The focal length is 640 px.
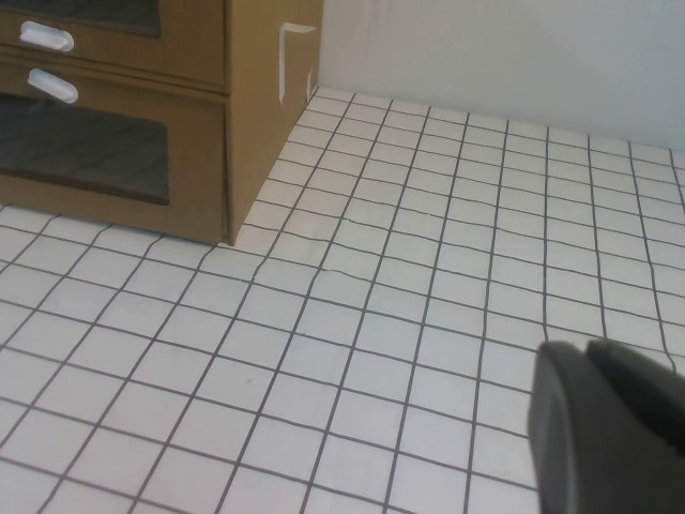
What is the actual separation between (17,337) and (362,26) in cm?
51.9

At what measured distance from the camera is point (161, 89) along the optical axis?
19.03 inches

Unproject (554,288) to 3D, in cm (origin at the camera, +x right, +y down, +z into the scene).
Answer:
(19.3, 2.1, 56.7)

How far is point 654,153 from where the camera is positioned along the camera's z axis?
2.518 feet

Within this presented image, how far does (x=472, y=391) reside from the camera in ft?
1.54

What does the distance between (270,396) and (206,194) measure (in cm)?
18.2

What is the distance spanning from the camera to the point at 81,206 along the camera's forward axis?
0.57 metres

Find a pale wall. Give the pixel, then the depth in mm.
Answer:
(513,54), 751 mm

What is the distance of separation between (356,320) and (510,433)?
14.2 centimetres

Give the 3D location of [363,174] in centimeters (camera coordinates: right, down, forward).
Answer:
(3.1, -9.5, 67.9)

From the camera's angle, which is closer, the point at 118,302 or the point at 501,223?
the point at 118,302

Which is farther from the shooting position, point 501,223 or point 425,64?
point 425,64

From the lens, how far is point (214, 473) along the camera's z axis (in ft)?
1.32

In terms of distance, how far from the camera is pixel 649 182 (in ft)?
2.35

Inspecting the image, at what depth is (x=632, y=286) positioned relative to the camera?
58.0 cm

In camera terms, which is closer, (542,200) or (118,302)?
(118,302)

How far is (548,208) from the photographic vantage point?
66.1 centimetres

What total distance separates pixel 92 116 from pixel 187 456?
27.9 centimetres
